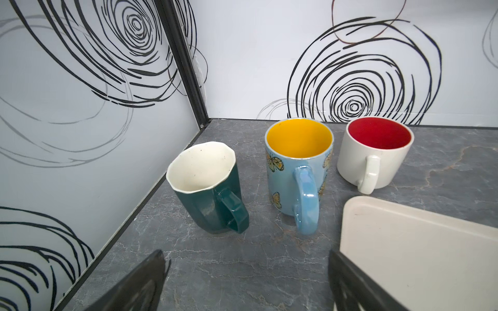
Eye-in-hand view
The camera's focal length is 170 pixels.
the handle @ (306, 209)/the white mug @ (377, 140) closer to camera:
handle
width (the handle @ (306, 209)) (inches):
0.8
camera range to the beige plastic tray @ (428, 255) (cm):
20.6
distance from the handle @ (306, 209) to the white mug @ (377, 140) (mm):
211
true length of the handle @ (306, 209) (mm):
74
